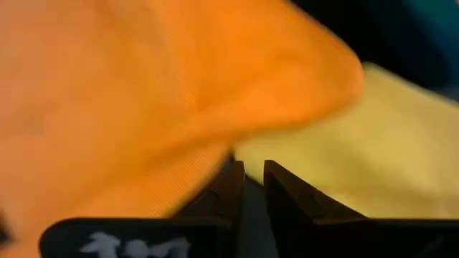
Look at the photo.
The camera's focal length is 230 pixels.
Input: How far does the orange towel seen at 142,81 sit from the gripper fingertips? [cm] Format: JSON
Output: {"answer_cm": 12.7}
